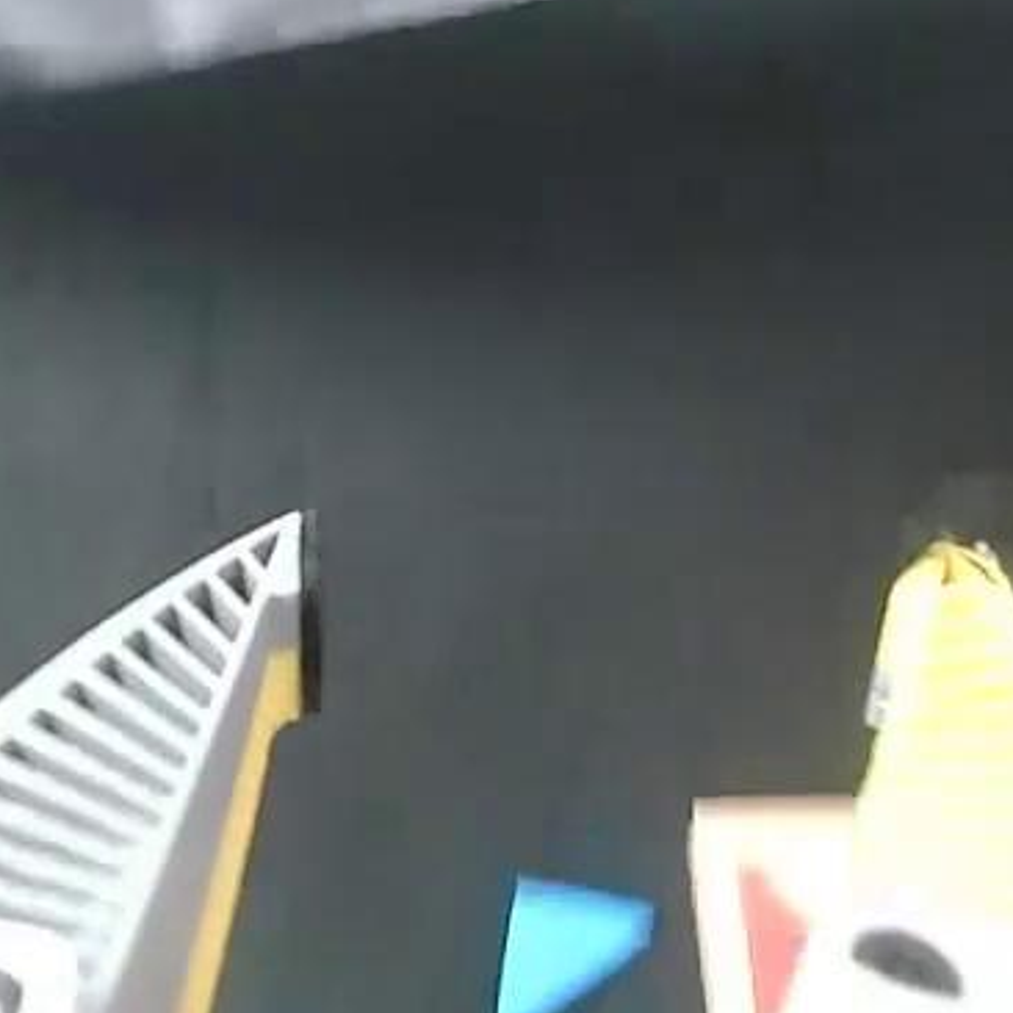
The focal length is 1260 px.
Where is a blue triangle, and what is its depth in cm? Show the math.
Pixel: (574, 945)
Opposite edges: (501, 944), (624, 966)
Apparent size = √((624 - 501)² + (966 - 944)²) = 125 px
Physical size ≈ 3.0 cm
Depth = focal length · physical size / apparent size = 1260 · 3.0 / 125 = 30.2 cm
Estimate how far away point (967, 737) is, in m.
0.097
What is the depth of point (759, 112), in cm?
39.2
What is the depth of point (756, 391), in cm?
35.9
